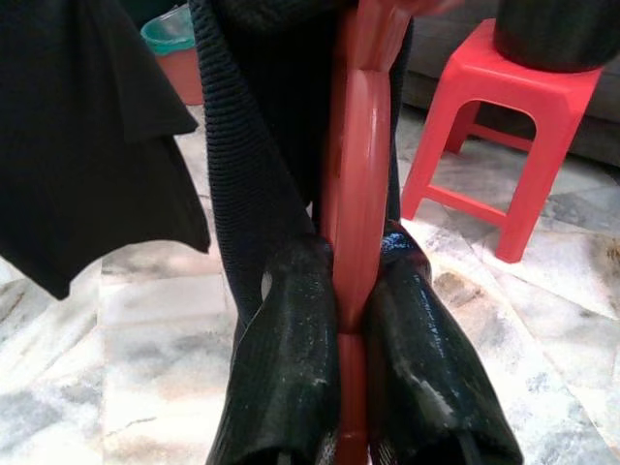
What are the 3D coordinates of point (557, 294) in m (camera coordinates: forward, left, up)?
(0.940, -0.586, -0.151)

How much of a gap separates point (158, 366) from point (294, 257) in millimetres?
902

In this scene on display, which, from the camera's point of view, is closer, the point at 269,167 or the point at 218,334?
the point at 269,167

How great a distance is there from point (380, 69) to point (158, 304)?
3.263 ft

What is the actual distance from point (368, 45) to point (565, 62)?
2.932 feet

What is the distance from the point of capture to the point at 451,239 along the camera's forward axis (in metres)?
1.05

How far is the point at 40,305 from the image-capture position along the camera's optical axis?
971mm

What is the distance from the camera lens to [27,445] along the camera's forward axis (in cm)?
77.2

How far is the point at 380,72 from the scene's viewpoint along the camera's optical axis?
0.225ft

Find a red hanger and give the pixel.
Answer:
[356,145]

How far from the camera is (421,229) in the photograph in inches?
42.41

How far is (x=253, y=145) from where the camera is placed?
87 millimetres

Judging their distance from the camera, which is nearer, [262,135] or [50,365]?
[262,135]

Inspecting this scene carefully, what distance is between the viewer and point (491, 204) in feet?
3.67

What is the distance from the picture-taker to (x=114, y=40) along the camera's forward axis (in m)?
0.48

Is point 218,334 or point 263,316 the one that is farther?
point 218,334

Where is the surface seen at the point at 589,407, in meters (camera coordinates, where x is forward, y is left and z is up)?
(0.770, -0.542, -0.348)

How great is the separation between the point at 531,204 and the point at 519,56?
320 mm
